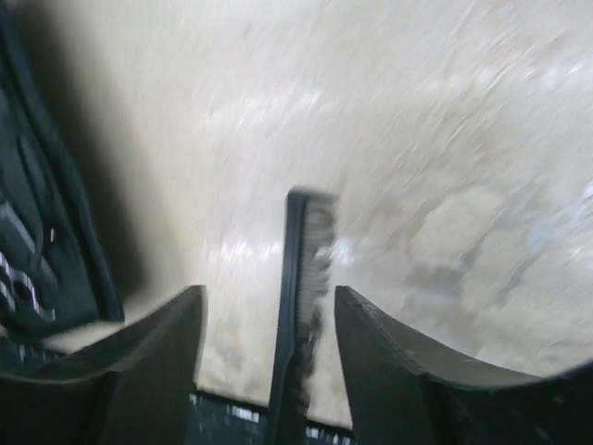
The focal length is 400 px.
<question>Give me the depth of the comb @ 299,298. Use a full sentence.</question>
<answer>The picture puts the comb @ 299,298 at a depth of 211 millimetres.</answer>
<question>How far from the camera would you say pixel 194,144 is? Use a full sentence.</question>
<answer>From the lens, pixel 194,144 is about 212 millimetres away.</answer>
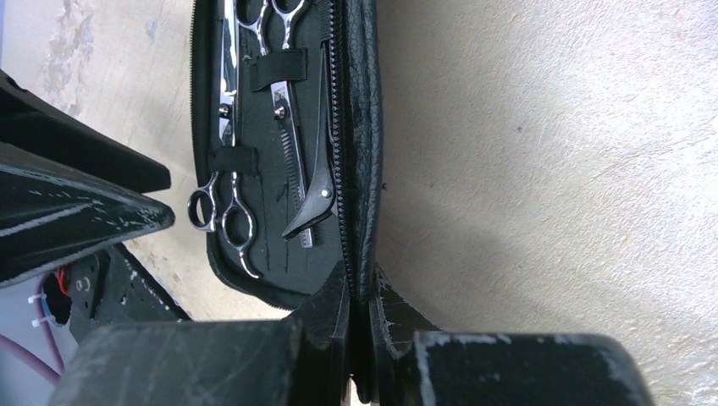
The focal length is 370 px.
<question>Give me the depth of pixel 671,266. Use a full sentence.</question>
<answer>The picture puts pixel 671,266 at a depth of 118 millimetres.</answer>
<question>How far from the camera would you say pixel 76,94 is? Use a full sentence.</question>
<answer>From the lens, pixel 76,94 is about 349 millimetres away.</answer>
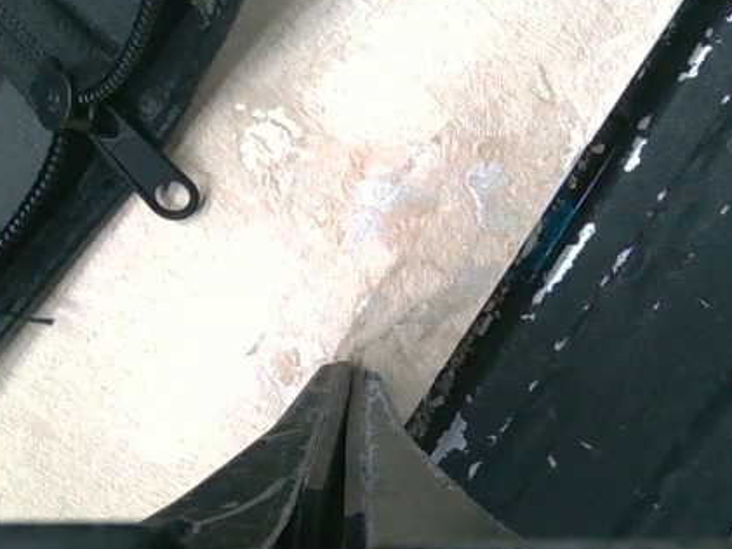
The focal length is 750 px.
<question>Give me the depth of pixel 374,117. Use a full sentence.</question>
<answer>The picture puts pixel 374,117 at a depth of 141 millimetres.</answer>
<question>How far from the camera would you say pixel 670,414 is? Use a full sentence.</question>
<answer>From the lens, pixel 670,414 is about 143 millimetres away.</answer>
